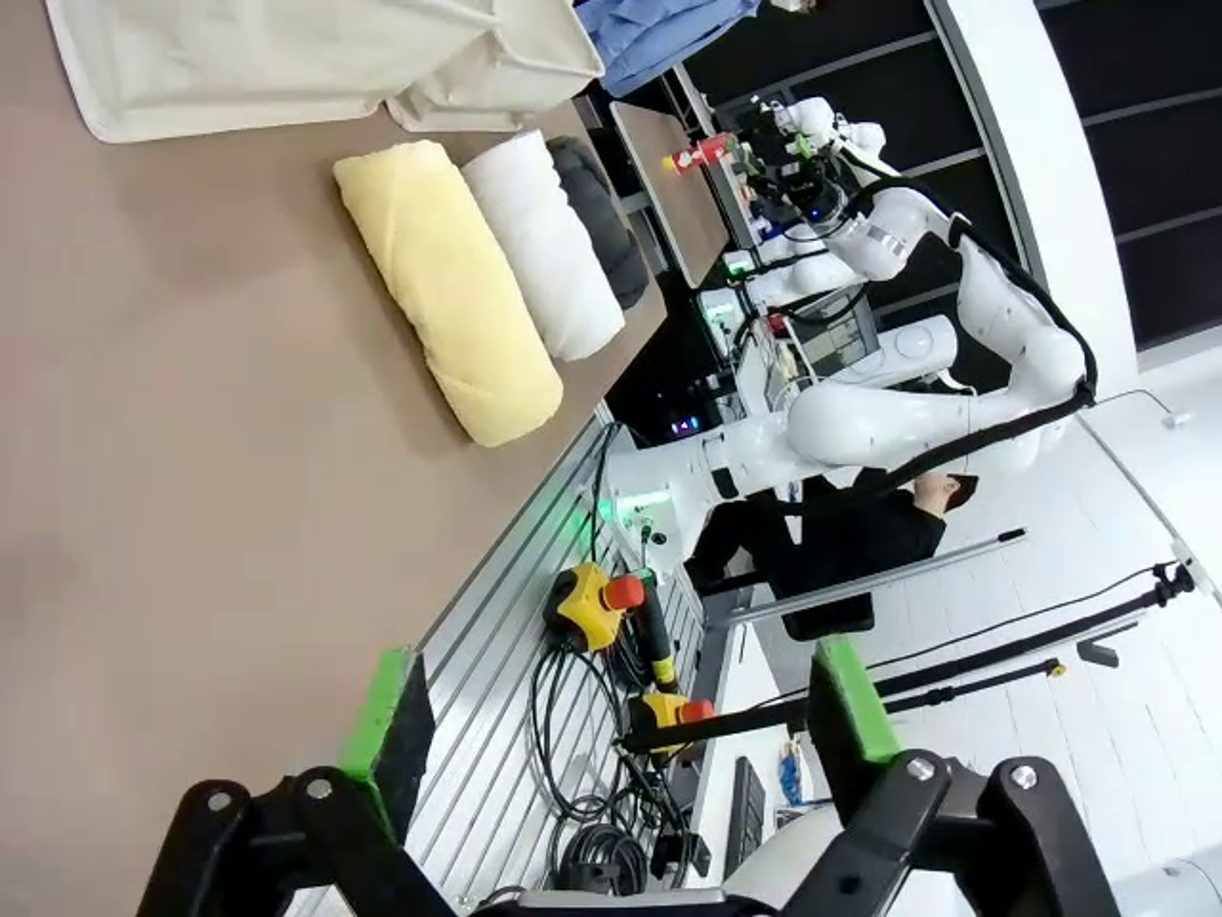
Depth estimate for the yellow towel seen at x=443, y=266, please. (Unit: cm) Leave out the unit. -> 42.1
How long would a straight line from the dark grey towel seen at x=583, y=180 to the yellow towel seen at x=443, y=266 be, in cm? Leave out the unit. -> 35.3
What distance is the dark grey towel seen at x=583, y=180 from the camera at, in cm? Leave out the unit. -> 71.2
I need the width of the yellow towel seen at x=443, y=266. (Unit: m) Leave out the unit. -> 0.076
